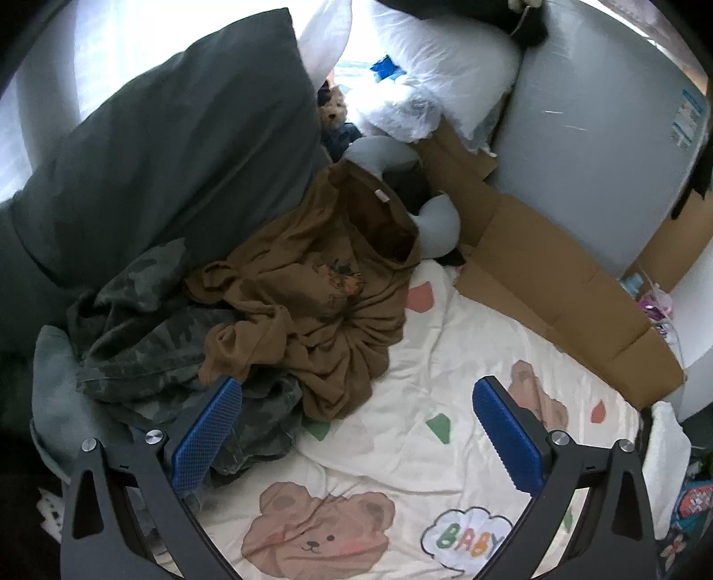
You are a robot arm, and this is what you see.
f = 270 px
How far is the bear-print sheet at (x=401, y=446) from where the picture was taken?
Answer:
37.4 cm
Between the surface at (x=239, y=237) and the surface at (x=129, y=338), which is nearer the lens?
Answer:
the surface at (x=129, y=338)
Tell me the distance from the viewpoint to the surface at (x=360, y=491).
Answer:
32.7 cm
